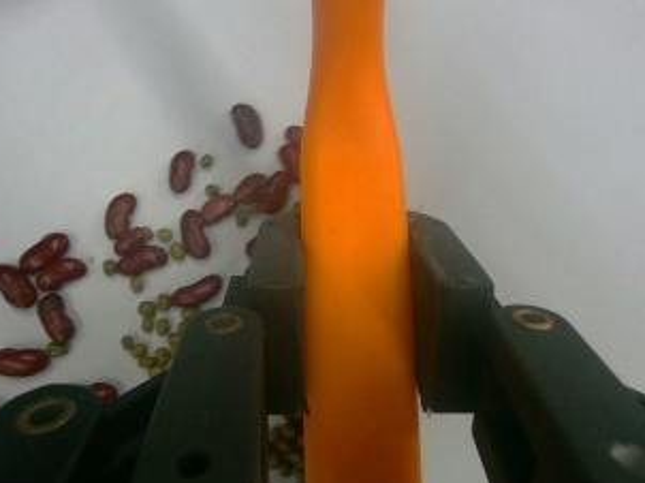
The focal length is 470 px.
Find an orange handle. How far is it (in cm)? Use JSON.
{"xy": [362, 428], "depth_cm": 8.4}
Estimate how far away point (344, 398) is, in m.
0.085
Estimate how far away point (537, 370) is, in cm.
6.2
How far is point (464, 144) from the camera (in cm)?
18.2
